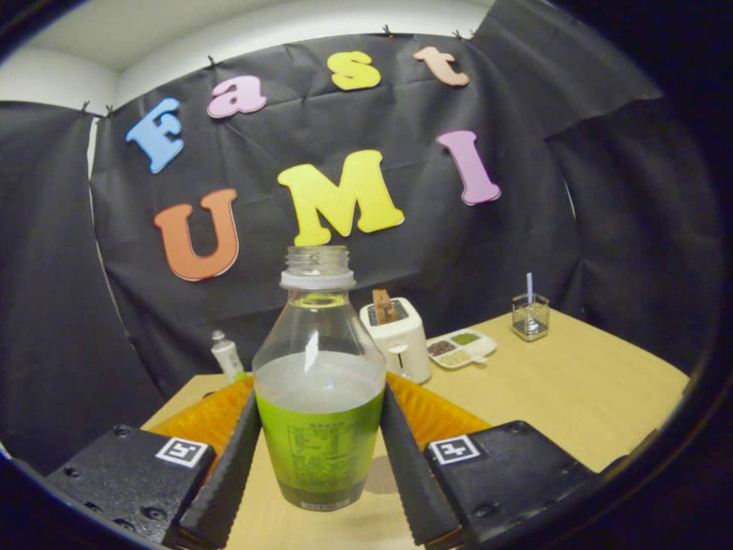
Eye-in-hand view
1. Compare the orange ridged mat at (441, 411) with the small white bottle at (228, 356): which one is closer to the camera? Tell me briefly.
Pretty sure it's the orange ridged mat.
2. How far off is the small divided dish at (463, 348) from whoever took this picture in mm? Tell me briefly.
Somewhere near 656 millimeters.
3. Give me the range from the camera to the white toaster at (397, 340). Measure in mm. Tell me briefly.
The depth is 521 millimeters.
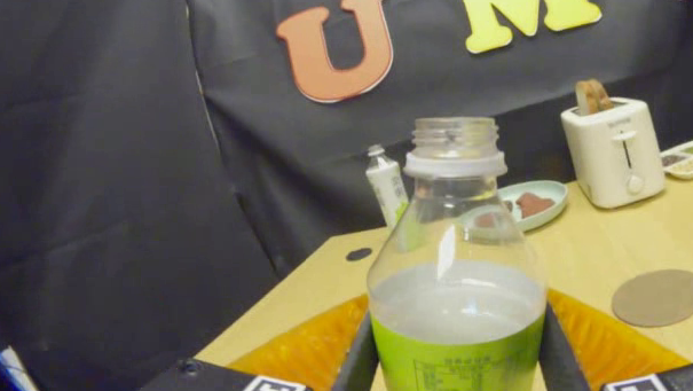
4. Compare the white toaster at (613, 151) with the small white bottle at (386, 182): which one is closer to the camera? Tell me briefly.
Pretty sure it's the white toaster.
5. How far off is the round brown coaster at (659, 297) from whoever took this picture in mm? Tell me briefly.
Somewhere near 241 millimeters.
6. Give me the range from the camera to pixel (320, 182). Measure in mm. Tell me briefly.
The depth is 981 millimeters.
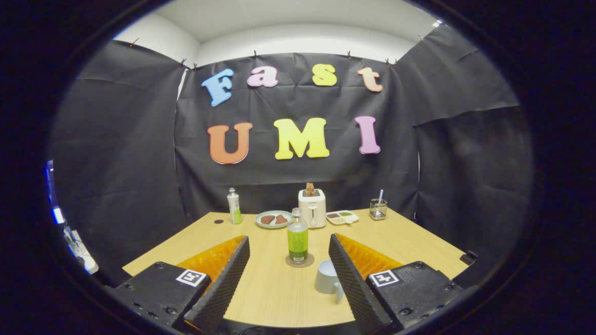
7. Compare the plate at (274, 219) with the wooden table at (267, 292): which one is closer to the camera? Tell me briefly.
Pretty sure it's the wooden table.
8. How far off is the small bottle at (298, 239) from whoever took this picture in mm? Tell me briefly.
Somewhere near 442 millimeters.
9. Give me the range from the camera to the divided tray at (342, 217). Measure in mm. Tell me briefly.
The depth is 811 millimeters.
